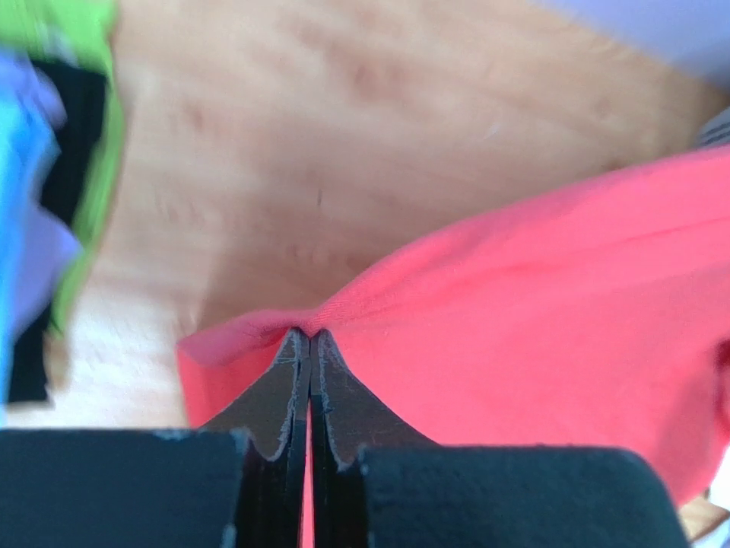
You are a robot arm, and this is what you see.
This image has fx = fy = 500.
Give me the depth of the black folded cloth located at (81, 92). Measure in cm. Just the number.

33.0

